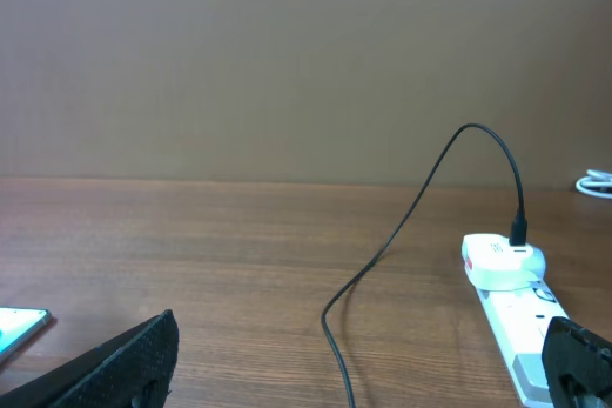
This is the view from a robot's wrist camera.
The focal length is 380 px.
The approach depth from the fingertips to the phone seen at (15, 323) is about 19.0 centimeters.
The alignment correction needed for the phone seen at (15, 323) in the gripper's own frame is 31.5 centimeters left and 17.8 centimeters down.
